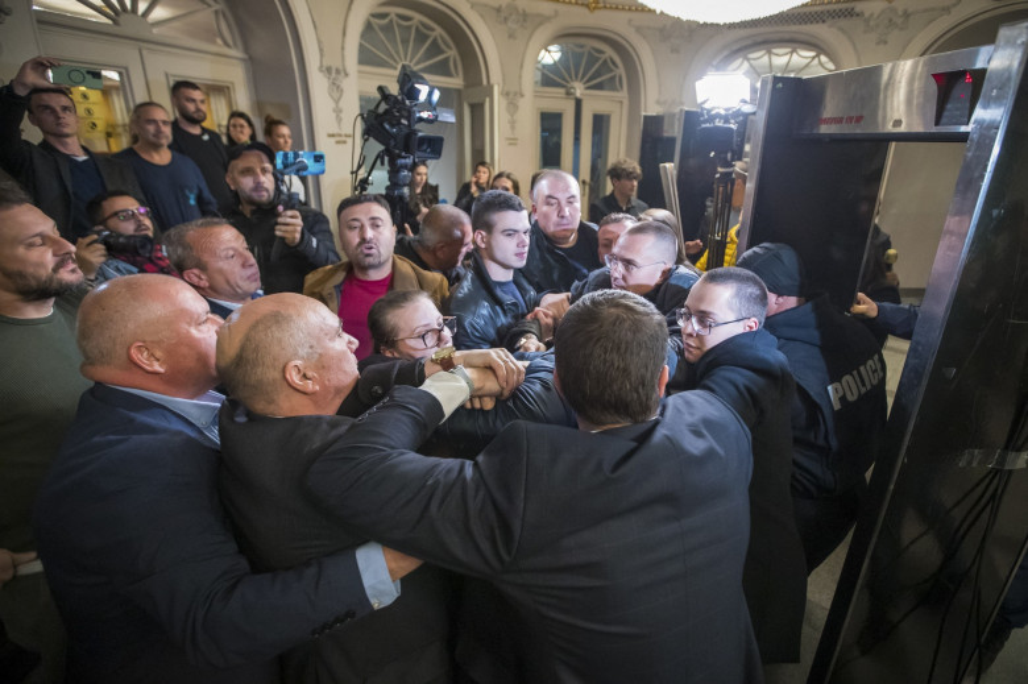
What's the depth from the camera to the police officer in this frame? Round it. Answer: It's 1.7 m away.
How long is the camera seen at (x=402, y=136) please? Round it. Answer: It comes to about 0.8 m.
